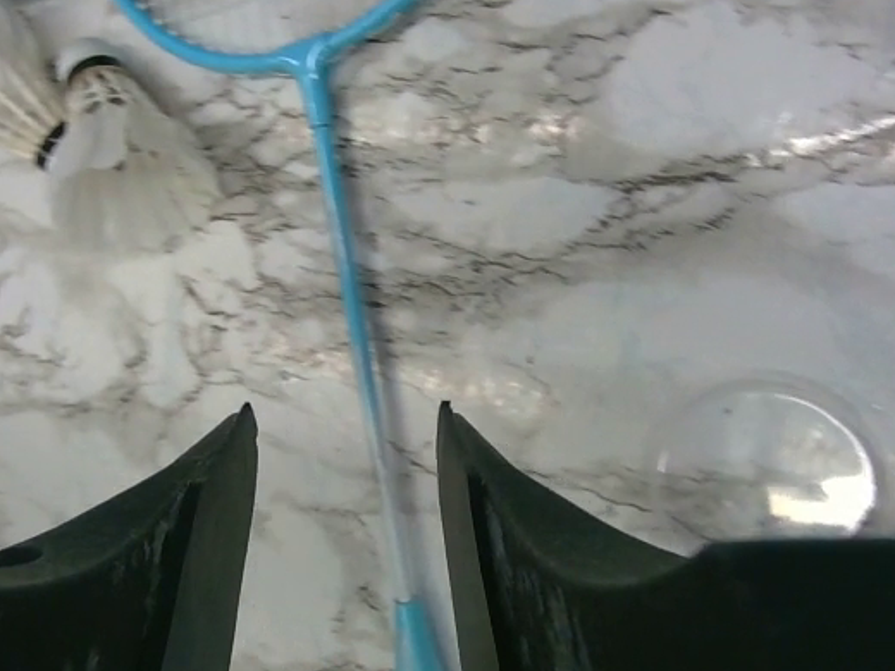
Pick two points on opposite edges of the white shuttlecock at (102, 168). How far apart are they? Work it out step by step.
Actual span ≈ 5.3 cm
Edges: (56, 214), (160, 111)
Apparent span = sqrt((160 - 56)^2 + (214 - 111)^2) = 146 px
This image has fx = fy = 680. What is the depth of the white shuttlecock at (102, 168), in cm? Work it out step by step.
Depth = focal length * actual span / apparent span = 680 * 5.3 / 146 = 24.7 cm
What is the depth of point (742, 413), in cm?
21.1
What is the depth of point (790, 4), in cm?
18.4
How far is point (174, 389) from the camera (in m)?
0.312
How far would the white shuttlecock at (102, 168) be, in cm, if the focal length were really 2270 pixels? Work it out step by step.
Depth = focal length * actual span / apparent span = 2270 * 5.3 / 146 = 82.4 cm
